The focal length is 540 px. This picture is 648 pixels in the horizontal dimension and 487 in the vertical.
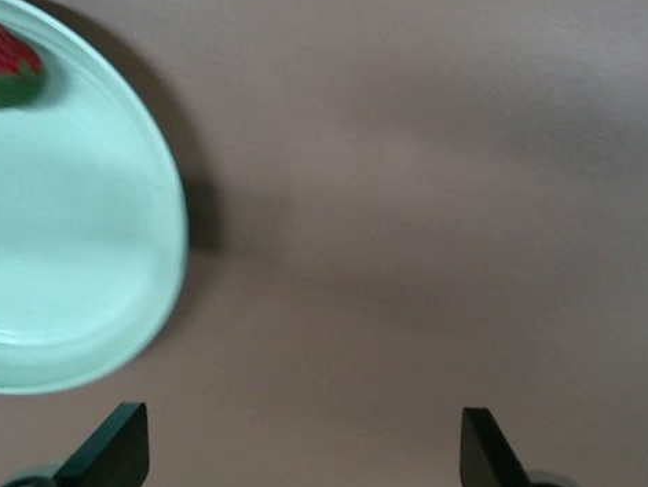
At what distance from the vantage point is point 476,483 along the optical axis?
0.436ft

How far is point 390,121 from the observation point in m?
0.251

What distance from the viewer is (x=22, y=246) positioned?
0.903 ft

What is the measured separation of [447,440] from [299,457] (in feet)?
0.300

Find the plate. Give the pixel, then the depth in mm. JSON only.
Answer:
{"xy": [101, 299], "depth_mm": 283}

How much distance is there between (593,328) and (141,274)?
246 millimetres

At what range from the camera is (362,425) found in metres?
0.320

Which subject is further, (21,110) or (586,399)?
(586,399)

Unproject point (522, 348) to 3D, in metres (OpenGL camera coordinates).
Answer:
(0.112, -0.059, -0.298)

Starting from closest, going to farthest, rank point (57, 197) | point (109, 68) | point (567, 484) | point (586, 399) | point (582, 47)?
point (567, 484)
point (109, 68)
point (582, 47)
point (57, 197)
point (586, 399)

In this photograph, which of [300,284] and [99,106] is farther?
[300,284]

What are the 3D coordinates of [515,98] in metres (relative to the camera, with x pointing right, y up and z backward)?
(0.090, 0.068, -0.246)

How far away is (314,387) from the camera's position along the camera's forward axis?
309 millimetres

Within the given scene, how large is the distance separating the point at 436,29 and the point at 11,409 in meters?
0.316

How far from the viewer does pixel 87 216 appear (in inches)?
10.56

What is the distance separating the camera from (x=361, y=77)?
0.244 meters

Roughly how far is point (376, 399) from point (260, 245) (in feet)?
0.380

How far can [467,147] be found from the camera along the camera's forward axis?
0.255m
